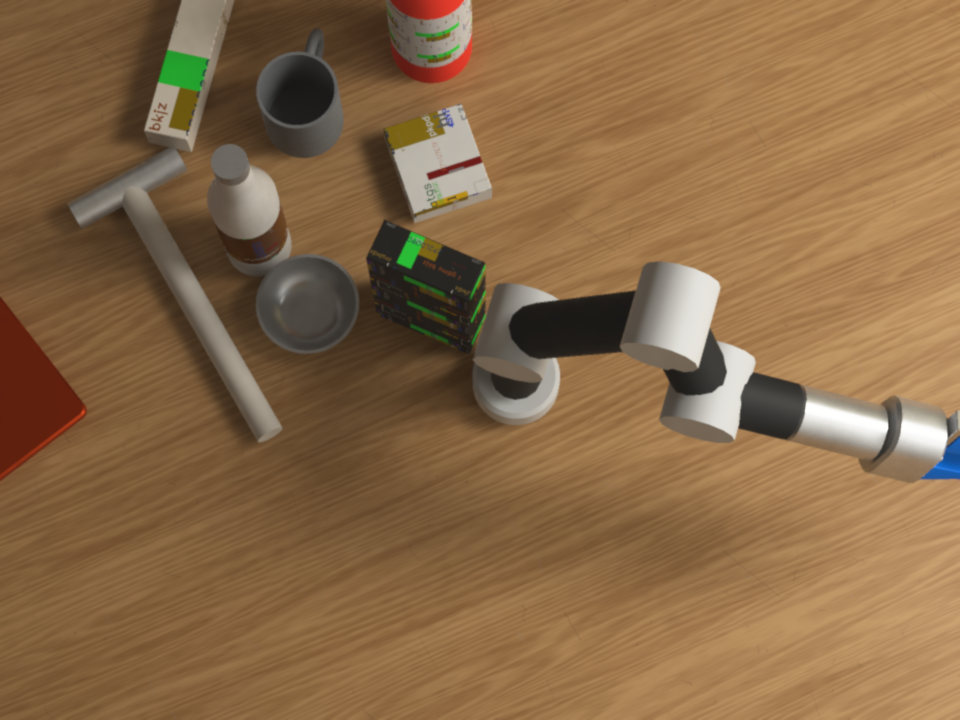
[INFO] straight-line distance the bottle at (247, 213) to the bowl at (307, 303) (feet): 0.5
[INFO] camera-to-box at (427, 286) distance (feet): 5.8
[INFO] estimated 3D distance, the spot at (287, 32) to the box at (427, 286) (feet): 1.2
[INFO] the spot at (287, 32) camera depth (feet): 6.6
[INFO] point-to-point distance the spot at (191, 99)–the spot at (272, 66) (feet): 0.3
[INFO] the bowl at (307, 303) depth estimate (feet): 6.4
